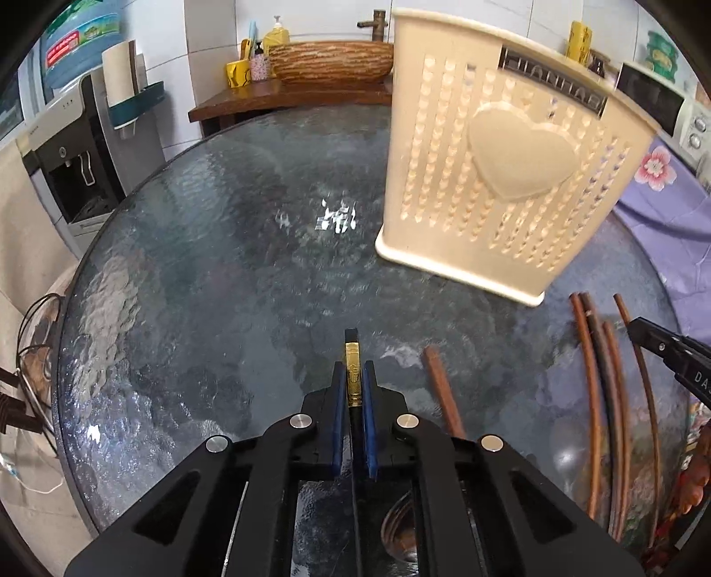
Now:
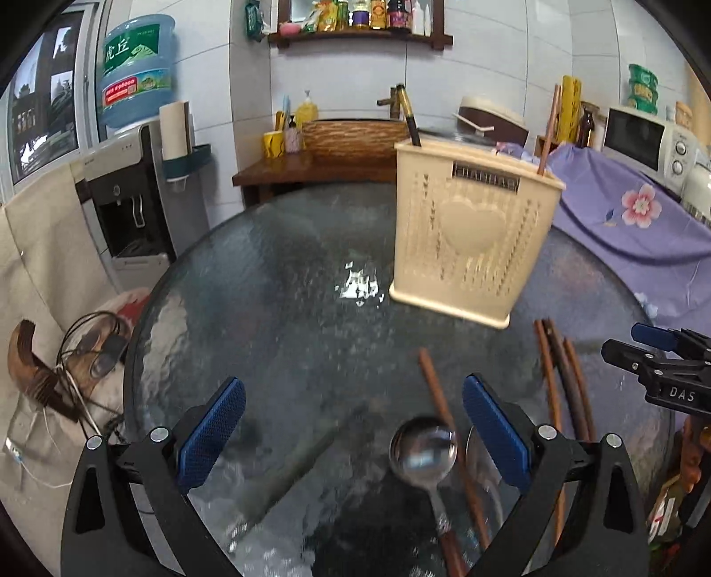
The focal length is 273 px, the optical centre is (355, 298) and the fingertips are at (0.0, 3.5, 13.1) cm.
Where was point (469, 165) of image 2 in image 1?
[531, 55]
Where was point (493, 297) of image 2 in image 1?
[533, 265]
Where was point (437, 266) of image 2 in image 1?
[456, 213]
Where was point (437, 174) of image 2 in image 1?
[471, 60]
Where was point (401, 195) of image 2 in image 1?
[403, 92]
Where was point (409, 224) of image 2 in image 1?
[415, 141]
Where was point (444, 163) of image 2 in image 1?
[486, 44]
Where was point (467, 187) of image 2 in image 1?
[523, 91]
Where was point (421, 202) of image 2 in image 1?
[438, 105]
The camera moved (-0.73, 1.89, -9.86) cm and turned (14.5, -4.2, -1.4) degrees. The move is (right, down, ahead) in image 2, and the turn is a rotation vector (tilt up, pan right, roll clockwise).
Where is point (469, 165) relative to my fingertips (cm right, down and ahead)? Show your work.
Same point in image 1: (531, 55)
Lens distortion: too large to triangulate
Depth by eye: about 17.3 cm
Right of the camera: about 8.5 cm
Down from the camera: about -9.9 cm
Offset = (right, down, depth) - fingertips = (8.5, -9.9, 17.3) - (0.0, 3.5, 13.1) = (8.5, -13.4, 4.2) cm
Between the fingers? no
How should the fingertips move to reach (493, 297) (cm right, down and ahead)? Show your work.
Same point in image 1: (533, 265)
Lens distortion: too large to triangulate
Depth by eye: about 23.8 cm
Right of the camera: about 13.3 cm
Down from the camera: about -0.1 cm
Offset = (right, down, depth) - fingertips = (13.3, -0.1, 23.8) - (0.0, 3.5, 13.1) = (13.3, -3.6, 10.7) cm
Between the fingers? no
